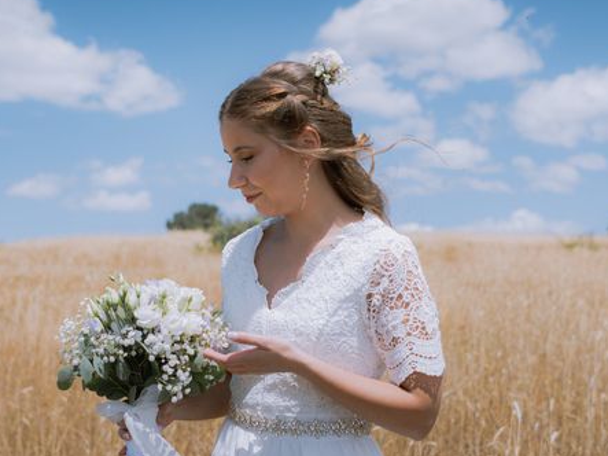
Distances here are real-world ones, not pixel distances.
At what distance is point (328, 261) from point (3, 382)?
12.9ft

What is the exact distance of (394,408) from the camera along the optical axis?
1.71 m

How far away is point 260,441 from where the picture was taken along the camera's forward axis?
5.95 ft

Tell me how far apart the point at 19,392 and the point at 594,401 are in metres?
3.19

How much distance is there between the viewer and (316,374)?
1678 millimetres

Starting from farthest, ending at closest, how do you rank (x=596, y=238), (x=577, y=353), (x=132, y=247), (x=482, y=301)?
(x=596, y=238), (x=132, y=247), (x=482, y=301), (x=577, y=353)

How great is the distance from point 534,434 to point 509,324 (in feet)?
7.53

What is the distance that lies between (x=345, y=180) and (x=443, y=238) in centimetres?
3552

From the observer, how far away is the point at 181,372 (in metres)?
1.72

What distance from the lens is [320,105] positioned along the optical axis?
2004mm

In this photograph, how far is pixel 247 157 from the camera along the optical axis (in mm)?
1923

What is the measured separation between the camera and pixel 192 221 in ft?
200

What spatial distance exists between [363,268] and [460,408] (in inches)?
112

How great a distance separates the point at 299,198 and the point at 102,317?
559 millimetres

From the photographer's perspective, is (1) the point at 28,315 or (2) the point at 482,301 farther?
(2) the point at 482,301

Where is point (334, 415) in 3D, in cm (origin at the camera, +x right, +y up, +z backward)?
(7, -44, -180)

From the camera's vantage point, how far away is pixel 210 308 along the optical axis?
6.14ft

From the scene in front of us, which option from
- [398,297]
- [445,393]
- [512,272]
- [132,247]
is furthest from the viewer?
[132,247]

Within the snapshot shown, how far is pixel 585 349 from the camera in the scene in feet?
18.4

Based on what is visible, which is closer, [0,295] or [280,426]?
[280,426]

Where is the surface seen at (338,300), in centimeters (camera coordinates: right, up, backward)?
(8, -17, -181)

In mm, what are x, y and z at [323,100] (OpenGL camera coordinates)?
(49, 328, -2037)

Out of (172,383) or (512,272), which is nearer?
(172,383)
